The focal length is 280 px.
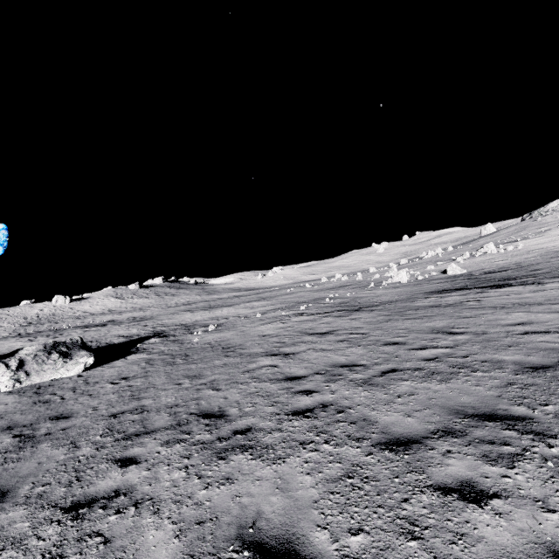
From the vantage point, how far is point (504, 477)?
11.6 feet

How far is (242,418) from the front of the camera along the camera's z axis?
21.1 feet

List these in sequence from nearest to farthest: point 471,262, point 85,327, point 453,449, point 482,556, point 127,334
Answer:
1. point 482,556
2. point 453,449
3. point 127,334
4. point 471,262
5. point 85,327

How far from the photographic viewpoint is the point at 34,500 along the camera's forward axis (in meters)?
4.90

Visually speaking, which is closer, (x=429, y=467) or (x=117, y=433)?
(x=429, y=467)

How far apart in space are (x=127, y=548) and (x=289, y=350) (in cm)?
846

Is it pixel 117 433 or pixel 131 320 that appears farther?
pixel 131 320

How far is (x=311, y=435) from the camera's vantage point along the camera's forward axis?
522cm

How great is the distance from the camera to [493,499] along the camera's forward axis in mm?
3266

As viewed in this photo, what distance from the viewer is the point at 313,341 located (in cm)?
1229

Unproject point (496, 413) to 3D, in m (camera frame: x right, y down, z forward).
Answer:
(3.75, 2.32, 4.83)

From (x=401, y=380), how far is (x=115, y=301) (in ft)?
263

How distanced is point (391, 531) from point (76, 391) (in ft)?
44.5

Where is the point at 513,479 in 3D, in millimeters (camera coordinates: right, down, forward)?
(2900, 2488, 3469)

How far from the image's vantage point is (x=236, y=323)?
2352 cm

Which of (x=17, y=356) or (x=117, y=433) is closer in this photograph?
(x=117, y=433)

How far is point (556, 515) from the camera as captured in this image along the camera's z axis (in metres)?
2.94

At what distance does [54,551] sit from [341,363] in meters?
7.16

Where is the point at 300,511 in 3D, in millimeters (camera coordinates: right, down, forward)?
(276, 2988, 3602)

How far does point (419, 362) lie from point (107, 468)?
7.72m

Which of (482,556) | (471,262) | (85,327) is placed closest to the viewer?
(482,556)

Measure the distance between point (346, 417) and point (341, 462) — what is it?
4.39 ft

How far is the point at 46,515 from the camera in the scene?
4.46 m
